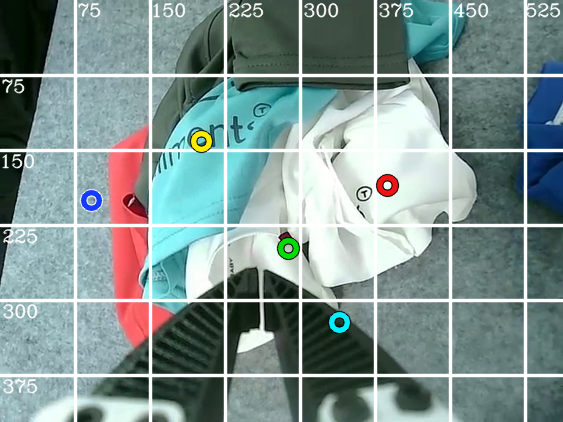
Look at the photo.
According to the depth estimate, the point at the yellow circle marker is 230 mm from the camera.
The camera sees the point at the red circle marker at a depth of 257 mm.
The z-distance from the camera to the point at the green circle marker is 273 mm.
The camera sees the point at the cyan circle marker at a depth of 98 mm.
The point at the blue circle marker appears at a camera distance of 382 mm.
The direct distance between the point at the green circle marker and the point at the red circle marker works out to 79 mm.
